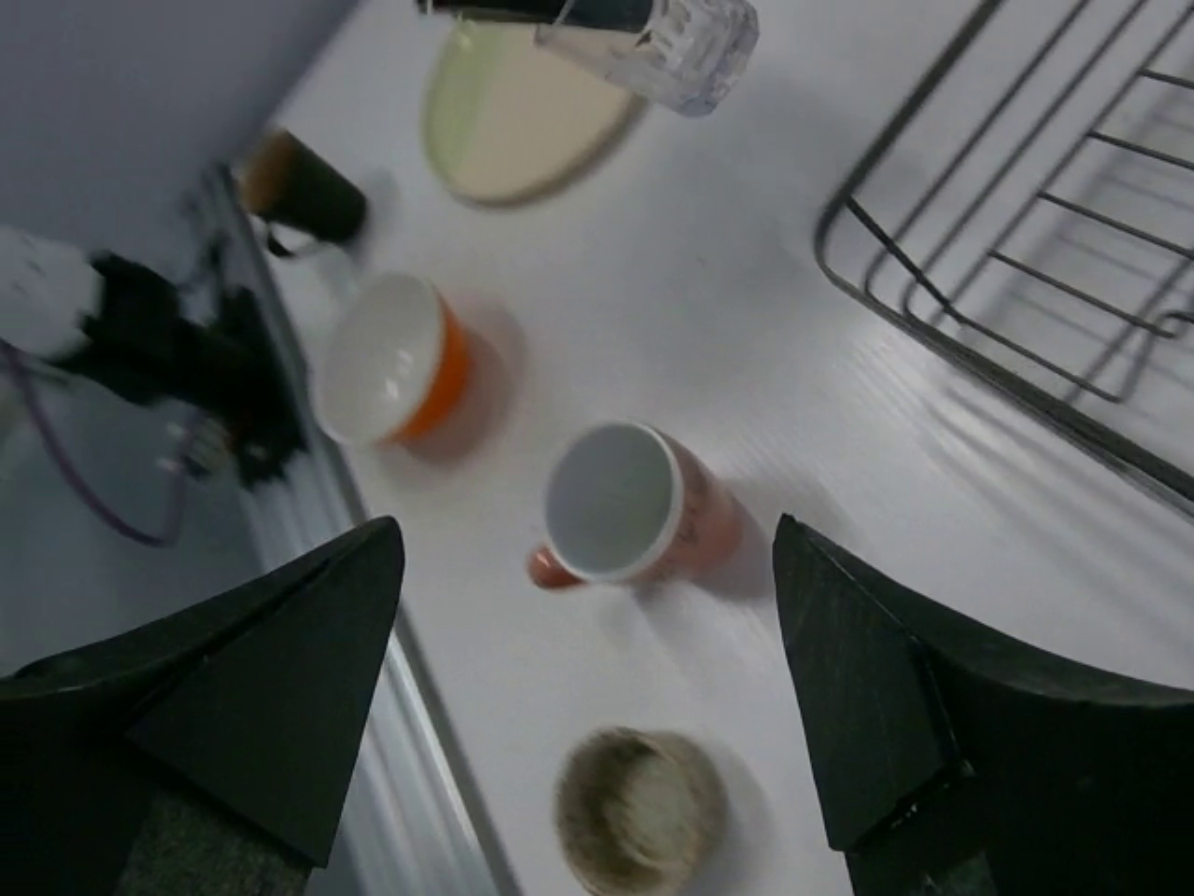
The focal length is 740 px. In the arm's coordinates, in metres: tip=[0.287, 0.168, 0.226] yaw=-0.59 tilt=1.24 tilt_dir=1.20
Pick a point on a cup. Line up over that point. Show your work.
Cup: at (637, 512)
Spot straight below the gripper: (864, 612)
Offset right in the image: about -0.086 m
Offset up in the image: about 0.046 m
Image right, in the arm's axes = (cos(yaw), sin(yaw)) = (cos(-0.59), sin(-0.59)) = (0.831, -0.556)
Image up, in the arm's axes = (-sin(yaw), cos(yaw)) = (0.556, 0.831)
Move = offset right * image right + offset up * image up = -0.086 * (0.831, -0.556) + 0.046 * (0.556, 0.831) = (-0.046, 0.086) m
Target = tip + move = (0.287, 0.168) + (-0.046, 0.086) = (0.241, 0.254) m
Distance to move = sqrt((-0.046)^2 + 0.086^2) = 0.098 m
Lined up before moving (within 0.02 m)? 0.098 >= 0.02, so no
